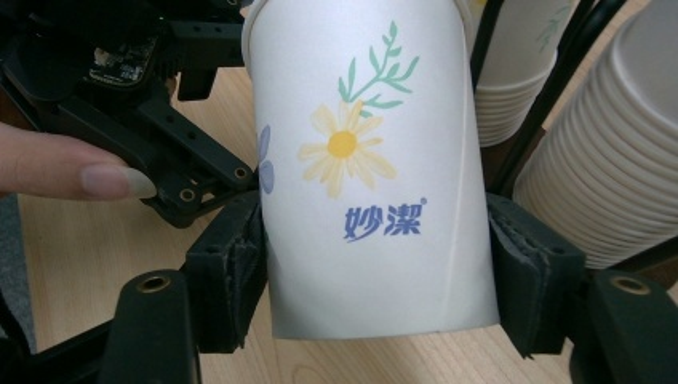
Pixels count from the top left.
estimated depth of the cup at column 371, row 176: 72 millimetres
pixel column 50, row 204 to pixel column 282, row 300 depth separation: 172 millimetres
pixel column 109, row 269 camera range: 221 millimetres
pixel column 119, row 216 distance to camera: 240 millimetres
greater camera distance (pixel column 595, row 45, pixel column 366, row 104): pixel column 595, row 45
